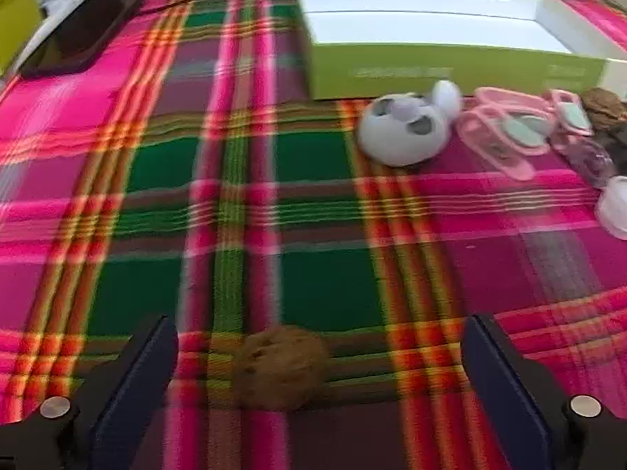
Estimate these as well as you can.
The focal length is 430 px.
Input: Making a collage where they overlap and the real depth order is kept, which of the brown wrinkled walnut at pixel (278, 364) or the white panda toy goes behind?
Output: The white panda toy
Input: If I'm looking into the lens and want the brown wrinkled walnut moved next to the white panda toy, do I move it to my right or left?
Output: Left
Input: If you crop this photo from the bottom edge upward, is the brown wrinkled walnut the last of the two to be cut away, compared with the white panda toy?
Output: No
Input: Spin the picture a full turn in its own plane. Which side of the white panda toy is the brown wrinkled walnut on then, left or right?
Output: Left
